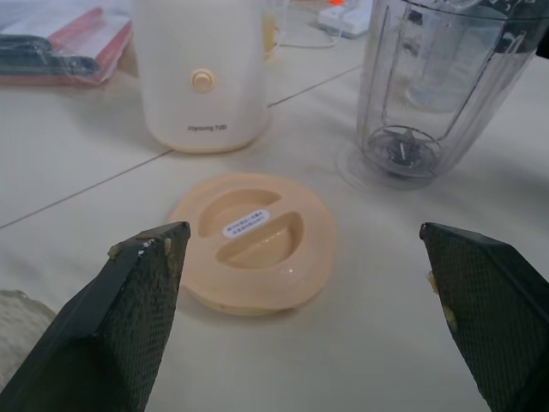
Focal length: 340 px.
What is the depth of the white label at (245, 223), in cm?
26.7
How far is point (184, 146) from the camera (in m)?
0.349
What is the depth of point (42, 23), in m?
0.459
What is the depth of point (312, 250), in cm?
24.6
